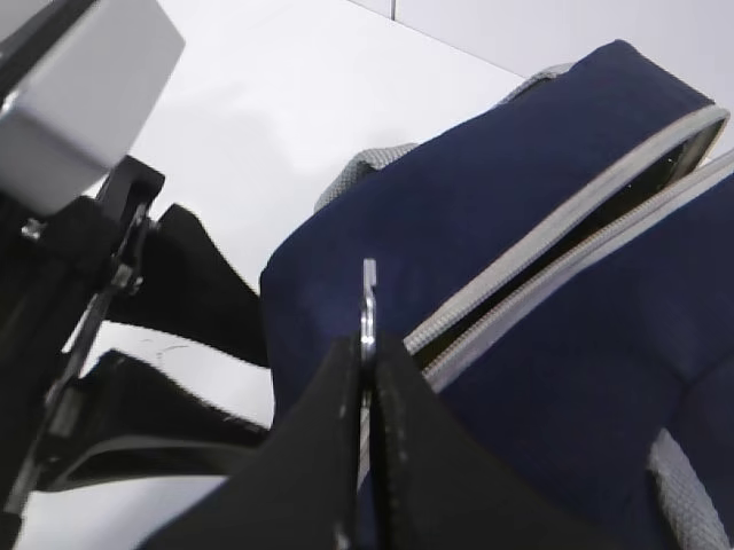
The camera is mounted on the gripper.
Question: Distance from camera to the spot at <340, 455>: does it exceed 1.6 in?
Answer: Yes.

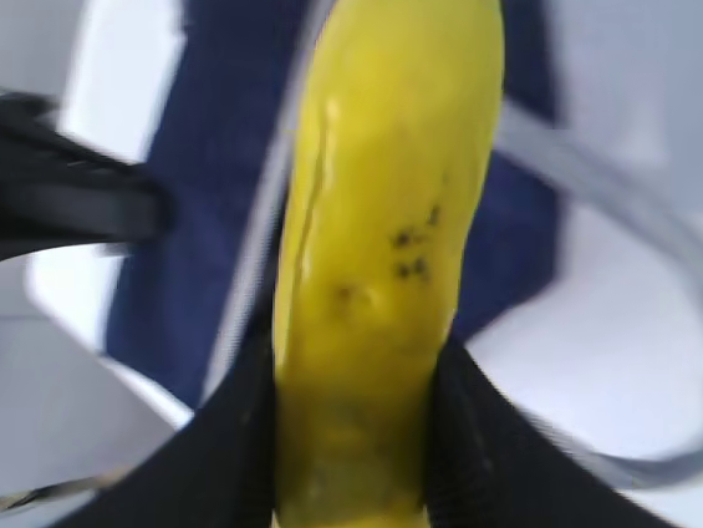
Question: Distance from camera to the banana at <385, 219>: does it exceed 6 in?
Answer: No.

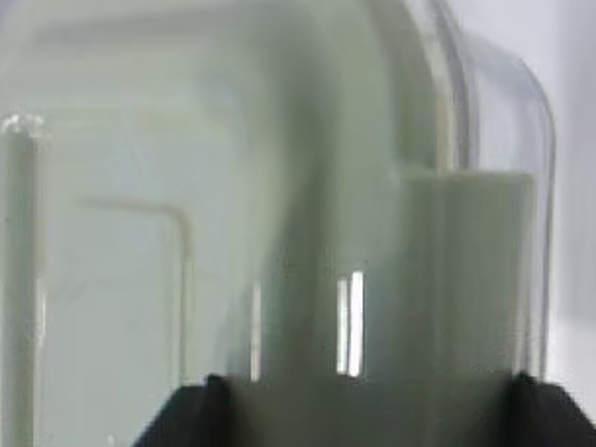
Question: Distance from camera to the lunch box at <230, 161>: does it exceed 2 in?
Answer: Yes.

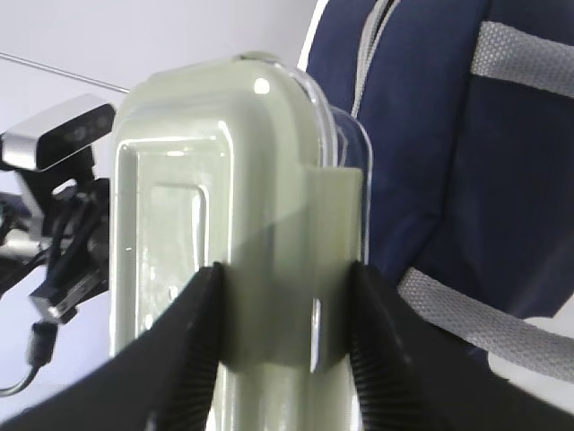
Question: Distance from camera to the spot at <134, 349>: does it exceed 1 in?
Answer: Yes.

